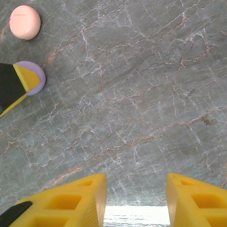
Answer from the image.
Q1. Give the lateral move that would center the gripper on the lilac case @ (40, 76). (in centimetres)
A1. left: 13.5

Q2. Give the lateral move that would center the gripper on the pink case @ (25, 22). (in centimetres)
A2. left: 16.2

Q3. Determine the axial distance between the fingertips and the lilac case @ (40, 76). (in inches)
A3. 7.4

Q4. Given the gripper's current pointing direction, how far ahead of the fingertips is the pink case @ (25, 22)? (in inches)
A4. 9.1

